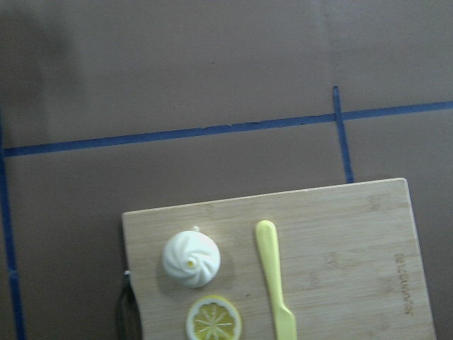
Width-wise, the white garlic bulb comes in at 59 mm.
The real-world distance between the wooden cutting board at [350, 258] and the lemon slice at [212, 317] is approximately 167 mm.
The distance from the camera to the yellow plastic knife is 359 mm.
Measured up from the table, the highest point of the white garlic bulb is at 53 mm.
